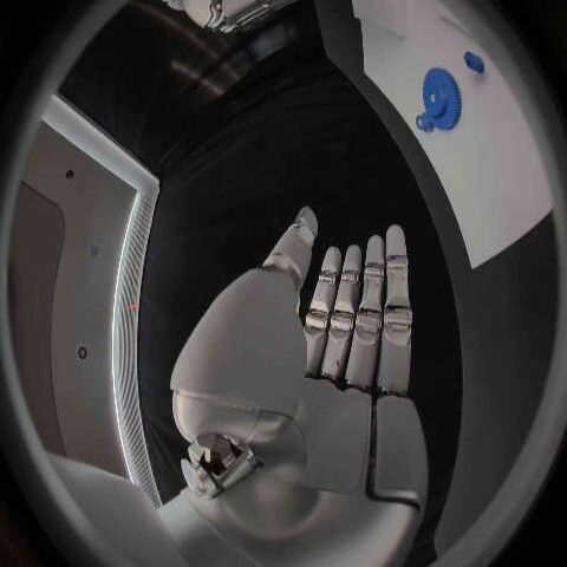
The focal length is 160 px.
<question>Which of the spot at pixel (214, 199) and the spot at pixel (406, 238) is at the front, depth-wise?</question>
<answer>the spot at pixel (406, 238)</answer>
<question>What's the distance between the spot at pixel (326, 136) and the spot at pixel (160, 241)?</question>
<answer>129.9 cm</answer>
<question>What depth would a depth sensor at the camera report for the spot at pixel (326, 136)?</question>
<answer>64.3 cm</answer>
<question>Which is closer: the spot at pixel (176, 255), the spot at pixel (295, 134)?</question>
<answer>the spot at pixel (295, 134)</answer>
